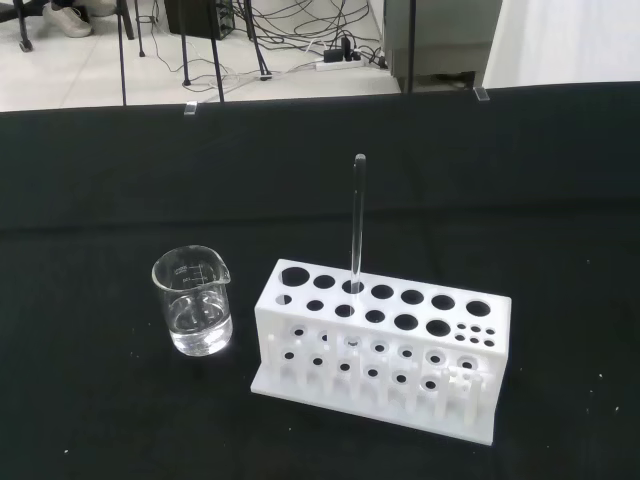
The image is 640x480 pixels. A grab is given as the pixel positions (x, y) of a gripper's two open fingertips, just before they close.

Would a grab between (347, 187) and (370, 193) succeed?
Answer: Yes

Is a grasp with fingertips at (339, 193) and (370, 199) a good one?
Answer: Yes

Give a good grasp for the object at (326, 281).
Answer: [[339, 182], [380, 194]]

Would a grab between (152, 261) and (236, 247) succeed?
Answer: No

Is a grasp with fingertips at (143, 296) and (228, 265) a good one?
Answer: Yes

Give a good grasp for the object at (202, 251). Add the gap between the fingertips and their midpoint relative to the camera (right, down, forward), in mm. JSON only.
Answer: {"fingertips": [[147, 298], [237, 276]], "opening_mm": 90, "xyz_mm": [-130, 47, 612]}

